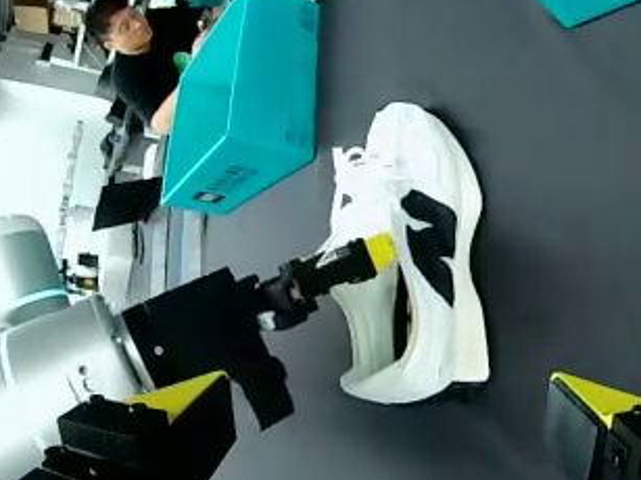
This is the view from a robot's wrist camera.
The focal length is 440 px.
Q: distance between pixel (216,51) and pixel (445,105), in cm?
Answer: ~57.8 cm
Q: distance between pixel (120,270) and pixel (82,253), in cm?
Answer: ~219.9 cm
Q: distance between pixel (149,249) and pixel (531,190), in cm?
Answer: ~155.7 cm
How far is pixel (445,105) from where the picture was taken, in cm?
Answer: ~42.5 cm
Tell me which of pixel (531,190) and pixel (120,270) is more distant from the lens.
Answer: pixel (120,270)
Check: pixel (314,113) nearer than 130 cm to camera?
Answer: yes
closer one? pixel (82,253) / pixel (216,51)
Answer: pixel (216,51)
